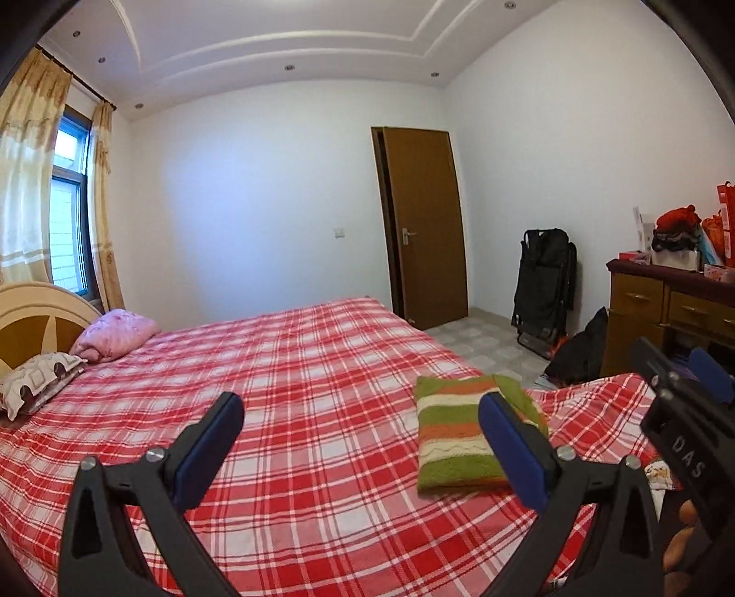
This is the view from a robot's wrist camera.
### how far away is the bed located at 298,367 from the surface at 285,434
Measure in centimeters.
The actual distance between the surface at 285,434 and the bed located at 298,367 is close to 31.2 centimeters.

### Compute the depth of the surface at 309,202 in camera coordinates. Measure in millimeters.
In camera coordinates, the surface at 309,202 has a depth of 2239 millimeters.

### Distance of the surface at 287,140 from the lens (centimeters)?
From where the picture was taken, the surface at 287,140 is about 207.8 centimeters away.

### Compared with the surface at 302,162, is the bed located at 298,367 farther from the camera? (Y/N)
N

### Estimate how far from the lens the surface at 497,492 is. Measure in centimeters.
Seen from the camera, the surface at 497,492 lies at a depth of 28.0 centimeters.

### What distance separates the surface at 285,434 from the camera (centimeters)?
The distance between the lens and the surface at 285,434 is 47.4 centimeters.

